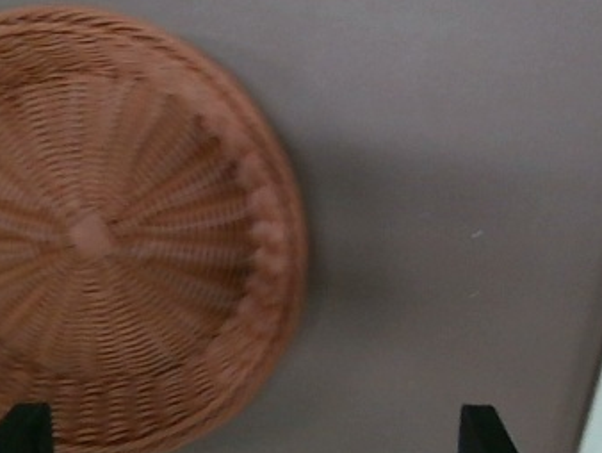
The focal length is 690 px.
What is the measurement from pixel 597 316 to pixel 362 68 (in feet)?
0.78

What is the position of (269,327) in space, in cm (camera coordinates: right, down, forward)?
(-2.0, 6.3, 44.2)

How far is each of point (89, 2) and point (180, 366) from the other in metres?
0.25

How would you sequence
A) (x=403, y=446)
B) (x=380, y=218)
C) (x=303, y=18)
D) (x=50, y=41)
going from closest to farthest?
(x=50, y=41) → (x=303, y=18) → (x=380, y=218) → (x=403, y=446)

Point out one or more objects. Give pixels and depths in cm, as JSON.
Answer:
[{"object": "basket", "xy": [79, 230], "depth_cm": 47.0}]

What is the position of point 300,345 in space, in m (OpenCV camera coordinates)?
(0.000, 0.084, 0.495)

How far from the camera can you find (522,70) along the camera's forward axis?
1.439ft

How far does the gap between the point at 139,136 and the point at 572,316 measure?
1.048ft

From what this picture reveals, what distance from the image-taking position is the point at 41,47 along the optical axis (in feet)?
1.37

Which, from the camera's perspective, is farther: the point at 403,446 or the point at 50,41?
the point at 403,446

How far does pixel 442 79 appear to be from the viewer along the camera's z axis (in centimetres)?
44.3

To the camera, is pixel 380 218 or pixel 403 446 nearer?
pixel 380 218

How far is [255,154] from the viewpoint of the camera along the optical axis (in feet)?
1.38

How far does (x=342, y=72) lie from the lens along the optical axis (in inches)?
17.54

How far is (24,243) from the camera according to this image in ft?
1.56

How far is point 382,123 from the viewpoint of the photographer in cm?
45.3

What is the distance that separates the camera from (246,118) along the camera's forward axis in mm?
405

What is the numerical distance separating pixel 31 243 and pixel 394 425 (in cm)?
28.7
